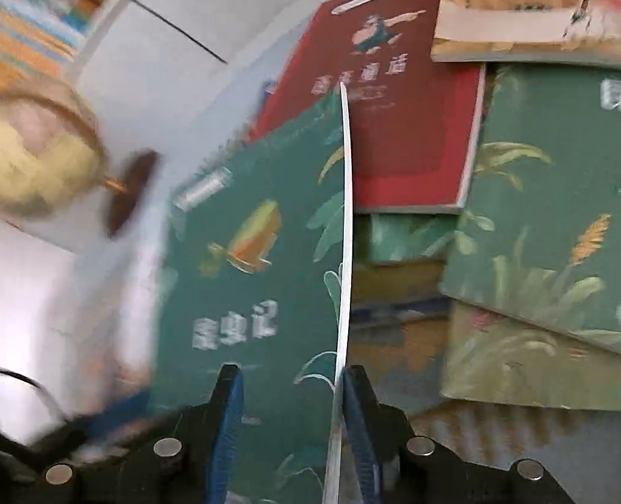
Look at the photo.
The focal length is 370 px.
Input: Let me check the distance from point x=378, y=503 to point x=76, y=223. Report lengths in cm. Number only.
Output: 72.9
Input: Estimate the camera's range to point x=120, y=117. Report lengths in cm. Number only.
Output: 48.5
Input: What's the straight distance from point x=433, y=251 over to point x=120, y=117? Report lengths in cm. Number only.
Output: 52.7
